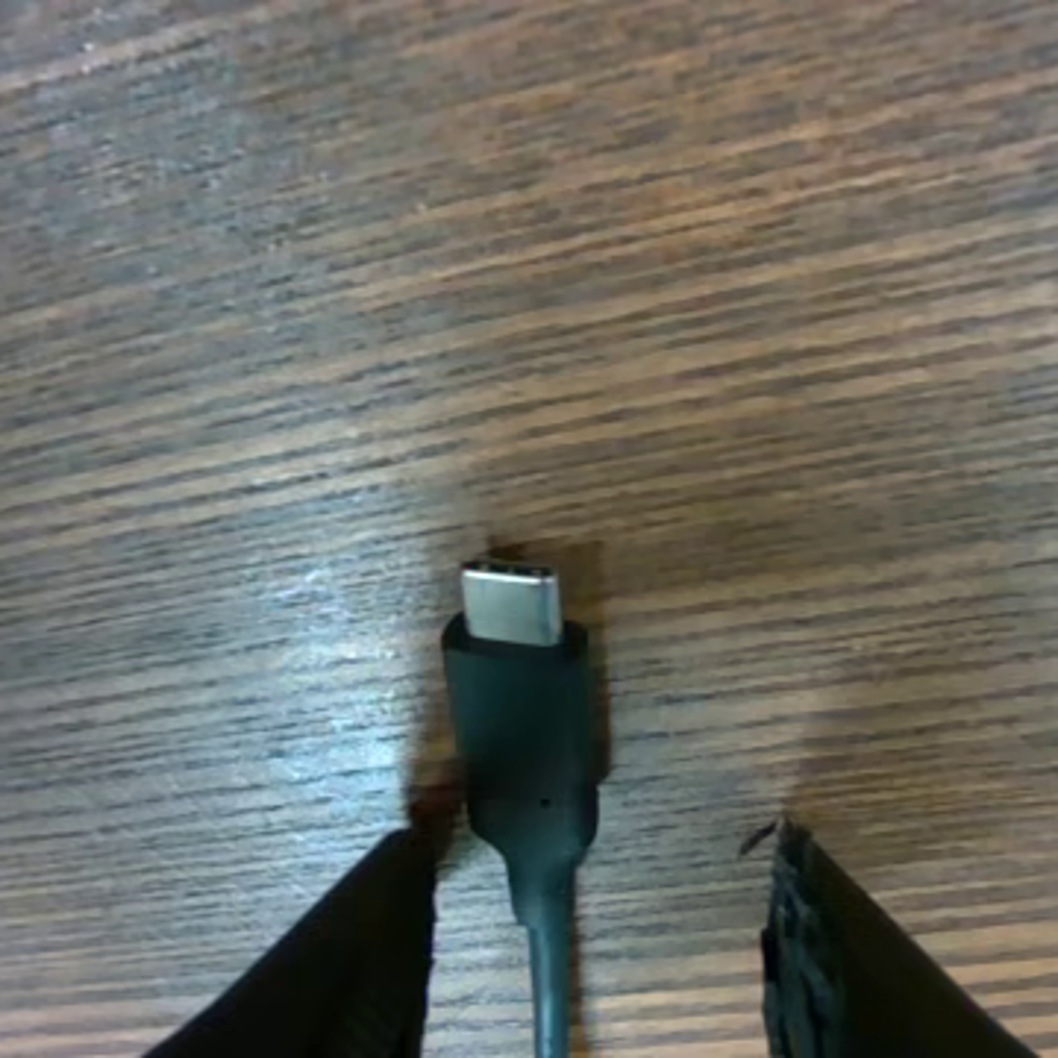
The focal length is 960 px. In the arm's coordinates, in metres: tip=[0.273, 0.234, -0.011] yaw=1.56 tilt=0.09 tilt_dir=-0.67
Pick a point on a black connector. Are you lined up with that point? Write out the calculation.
Black connector: pixel (515, 662)
Where the gripper would land: (600, 859)
Error right in the picture ≈ -0.006 m
Error up in the picture ≈ 0.028 m
Picture right, in the arm's axes = (cos(yaw), sin(yaw)) = (cos(1.56), sin(1.56)) = (0.011, 1.000)
Picture up, in the arm's axes = (-sin(yaw), cos(yaw)) = (-1.000, 0.011)
Move = error right × picture right + error up × picture up = -0.006 × (0.011, 1.000) + 0.028 × (-1.000, 0.011) = (-0.028, -0.006) m
Target = tip + move = (0.273, 0.234) + (-0.028, -0.006) = (0.245, 0.228) m
Distance to move = √((-0.028)² + (-0.006)²) = 0.029 m
Lined up (within 0.02 m)? 0.029 ≥ 0.02, so no
